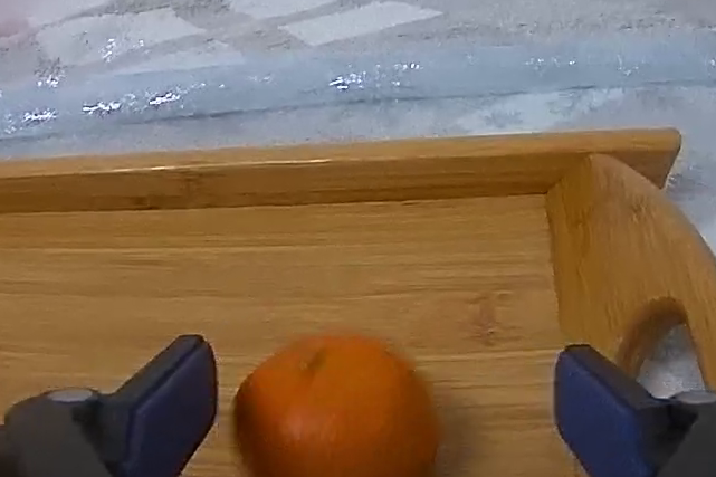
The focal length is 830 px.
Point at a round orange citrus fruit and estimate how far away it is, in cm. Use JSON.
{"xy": [337, 427], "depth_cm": 15.1}
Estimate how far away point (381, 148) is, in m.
0.27
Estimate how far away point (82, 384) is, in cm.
20.9
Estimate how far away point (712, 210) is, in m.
0.26
